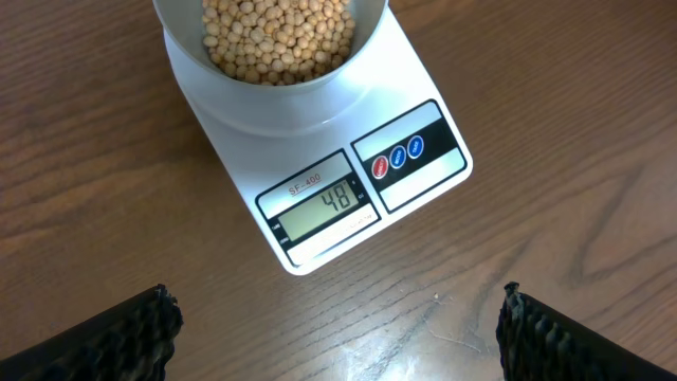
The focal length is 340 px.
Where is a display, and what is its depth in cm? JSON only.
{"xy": [334, 200], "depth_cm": 23.1}
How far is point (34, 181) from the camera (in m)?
0.232
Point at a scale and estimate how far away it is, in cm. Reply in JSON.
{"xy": [342, 149], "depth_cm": 23.0}
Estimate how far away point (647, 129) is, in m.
0.275
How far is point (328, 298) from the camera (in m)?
0.243
